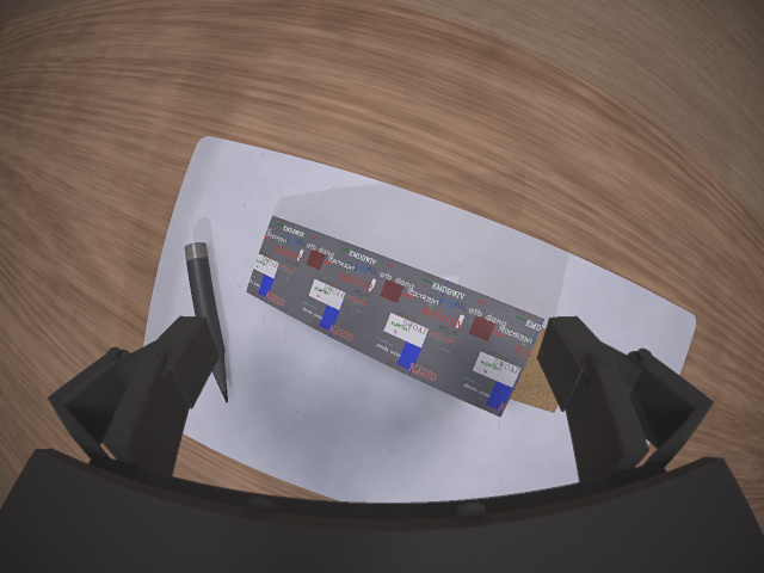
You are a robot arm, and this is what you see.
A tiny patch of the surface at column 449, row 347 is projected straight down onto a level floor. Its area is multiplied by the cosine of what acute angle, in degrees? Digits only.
19

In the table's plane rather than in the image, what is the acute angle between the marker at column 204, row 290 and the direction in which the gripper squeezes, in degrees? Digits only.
80

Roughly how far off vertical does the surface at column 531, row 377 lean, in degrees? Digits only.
90

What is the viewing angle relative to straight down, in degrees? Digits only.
4

